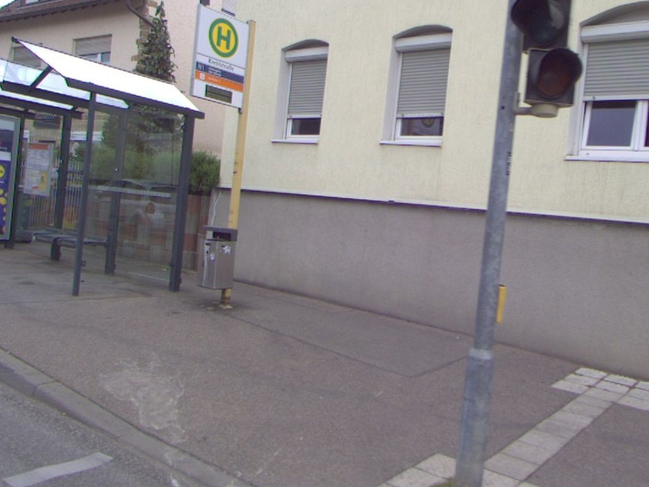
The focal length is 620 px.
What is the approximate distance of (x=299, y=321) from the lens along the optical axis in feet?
24.3

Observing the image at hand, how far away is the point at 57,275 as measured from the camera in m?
9.18

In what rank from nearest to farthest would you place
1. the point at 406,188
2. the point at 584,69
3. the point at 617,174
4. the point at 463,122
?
the point at 584,69, the point at 617,174, the point at 463,122, the point at 406,188

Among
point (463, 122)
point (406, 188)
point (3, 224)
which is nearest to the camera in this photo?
point (463, 122)

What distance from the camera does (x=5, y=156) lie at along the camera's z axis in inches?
444

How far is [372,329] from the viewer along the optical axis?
7334 millimetres

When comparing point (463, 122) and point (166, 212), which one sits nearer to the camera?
point (463, 122)

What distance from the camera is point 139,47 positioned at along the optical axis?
19.0m

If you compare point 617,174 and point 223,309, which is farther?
point 223,309

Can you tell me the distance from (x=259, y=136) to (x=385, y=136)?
2.46m

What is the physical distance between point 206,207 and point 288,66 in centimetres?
270

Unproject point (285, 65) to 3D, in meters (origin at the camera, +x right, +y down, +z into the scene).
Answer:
(-0.58, -2.63, 9.71)

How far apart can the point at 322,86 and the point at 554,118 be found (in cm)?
644

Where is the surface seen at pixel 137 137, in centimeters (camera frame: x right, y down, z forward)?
(-507, -283, 1806)

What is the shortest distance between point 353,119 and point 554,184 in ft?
10.2

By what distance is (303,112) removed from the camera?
9565mm

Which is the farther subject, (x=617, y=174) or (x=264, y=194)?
(x=264, y=194)

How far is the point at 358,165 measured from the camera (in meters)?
8.52

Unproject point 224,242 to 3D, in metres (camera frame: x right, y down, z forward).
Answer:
(-1.21, -0.02, 7.99)

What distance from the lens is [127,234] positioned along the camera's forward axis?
11965 millimetres

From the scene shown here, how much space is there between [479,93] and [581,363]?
3.20 m

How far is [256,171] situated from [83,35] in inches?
609

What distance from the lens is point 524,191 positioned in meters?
6.68
